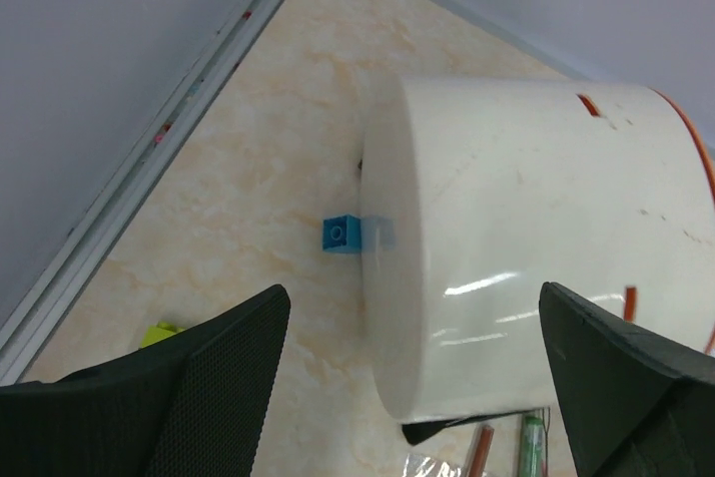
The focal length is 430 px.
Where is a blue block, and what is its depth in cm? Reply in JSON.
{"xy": [342, 235], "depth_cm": 41.4}
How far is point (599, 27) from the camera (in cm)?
52.3
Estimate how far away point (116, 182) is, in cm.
43.0
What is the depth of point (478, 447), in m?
0.414
